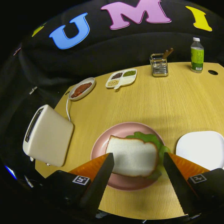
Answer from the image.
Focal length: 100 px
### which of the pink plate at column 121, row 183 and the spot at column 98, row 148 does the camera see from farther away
the spot at column 98, row 148

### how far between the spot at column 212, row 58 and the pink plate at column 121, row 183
approx. 0.913 m

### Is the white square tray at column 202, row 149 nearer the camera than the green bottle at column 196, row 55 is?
yes

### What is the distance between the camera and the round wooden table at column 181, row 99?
approx. 0.280 m

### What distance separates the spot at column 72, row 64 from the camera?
approx. 0.661 m

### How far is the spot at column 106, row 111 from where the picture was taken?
approx. 0.403 m

